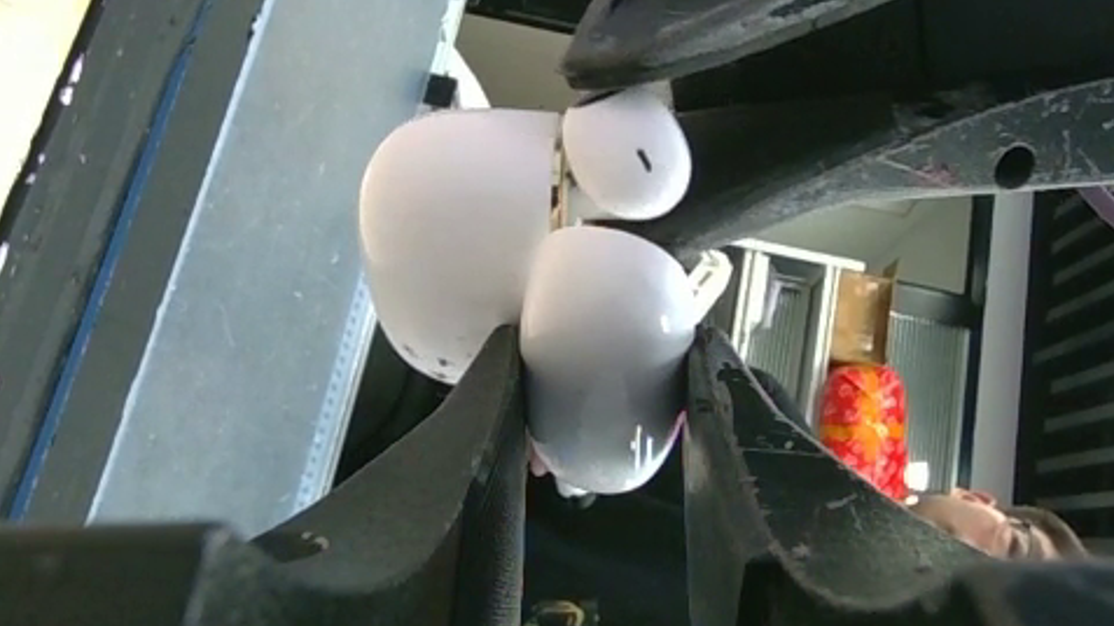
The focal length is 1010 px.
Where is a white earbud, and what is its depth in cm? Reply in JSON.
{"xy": [627, 150], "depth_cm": 13.6}
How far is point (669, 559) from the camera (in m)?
1.197
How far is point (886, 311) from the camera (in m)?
4.215
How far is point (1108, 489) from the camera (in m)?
3.693
